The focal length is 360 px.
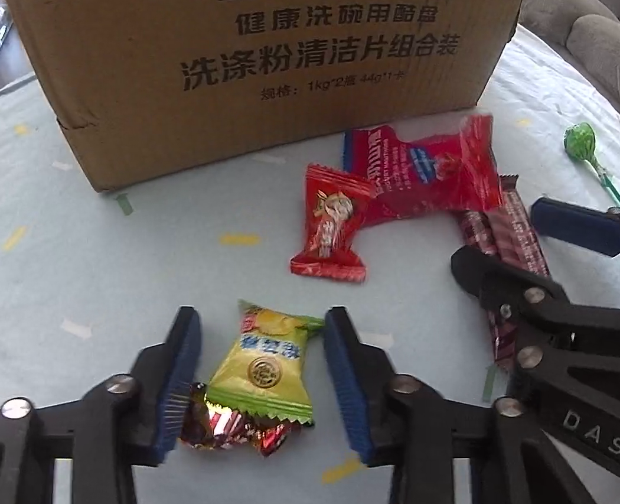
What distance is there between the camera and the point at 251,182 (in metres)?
0.161

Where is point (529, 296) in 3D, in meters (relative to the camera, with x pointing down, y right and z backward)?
(0.015, 0.069, -0.098)

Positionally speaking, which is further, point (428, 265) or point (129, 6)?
point (428, 265)

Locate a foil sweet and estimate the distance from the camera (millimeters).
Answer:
(234, 428), 95 millimeters

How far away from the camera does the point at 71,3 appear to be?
0.071 m

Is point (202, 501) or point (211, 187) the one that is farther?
point (211, 187)

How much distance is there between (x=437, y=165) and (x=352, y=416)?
3.77 inches

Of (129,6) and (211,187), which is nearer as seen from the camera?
(129,6)

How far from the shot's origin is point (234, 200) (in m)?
0.155

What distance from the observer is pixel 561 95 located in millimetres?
242

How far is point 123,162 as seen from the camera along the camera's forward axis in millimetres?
137

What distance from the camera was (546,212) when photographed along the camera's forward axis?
154mm

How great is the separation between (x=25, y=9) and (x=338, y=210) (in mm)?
130

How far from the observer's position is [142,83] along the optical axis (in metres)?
0.109

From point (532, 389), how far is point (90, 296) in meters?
0.153

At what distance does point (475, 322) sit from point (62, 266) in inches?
6.87

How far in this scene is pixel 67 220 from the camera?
0.464ft

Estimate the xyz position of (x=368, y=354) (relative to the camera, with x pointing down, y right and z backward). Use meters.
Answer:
(0.028, 0.016, -0.096)
